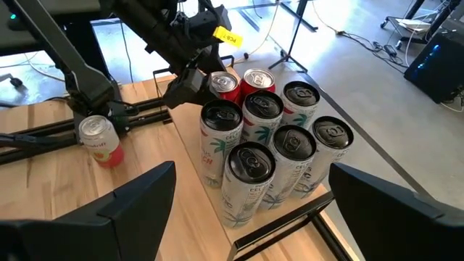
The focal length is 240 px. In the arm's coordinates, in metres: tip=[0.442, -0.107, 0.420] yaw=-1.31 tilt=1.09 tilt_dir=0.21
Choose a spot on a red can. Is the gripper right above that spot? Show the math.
Red can: pixel (225, 82)
Spot straight below the gripper: below the picture
Gap right in the picture: about -0.017 m
Gap up in the picture: about 0.261 m
Picture right, in the arm's axes = (cos(yaw), sin(yaw)) = (cos(-1.31), sin(-1.31)) = (0.258, -0.966)
Picture up, in the arm's axes = (-sin(yaw), cos(yaw)) = (0.966, 0.258)
Move = gap right * picture right + gap up * picture up = -0.017 * (0.258, -0.966) + 0.261 * (0.966, 0.258) = (0.248, 0.084) m
New position = tip + move = (0.442, -0.107) + (0.248, 0.084) = (0.690, -0.023) m
Length of the move = sqrt(0.248^2 + 0.084^2) = 0.262 m
Lined up (within 0.02 m)? 0.262 >= 0.02, so no
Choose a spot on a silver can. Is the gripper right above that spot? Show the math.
Silver can: pixel (332, 133)
Spot straight below the gripper: below the picture
Gap right in the picture: about 0.125 m
Gap up in the picture: about 0.142 m
Picture right, in the arm's axes = (cos(yaw), sin(yaw)) = (cos(-1.31), sin(-1.31)) = (0.258, -0.966)
Picture up, in the arm's axes = (-sin(yaw), cos(yaw)) = (0.966, 0.258)
Move = gap right * picture right + gap up * picture up = 0.125 * (0.258, -0.966) + 0.142 * (0.966, 0.258) = (0.169, -0.084) m
New position = tip + move = (0.442, -0.107) + (0.169, -0.084) = (0.611, -0.191) m
Length of the move = sqrt(0.169^2 + (-0.084)^2) = 0.189 m
Lined up (within 0.02 m)? 0.189 >= 0.02, so no
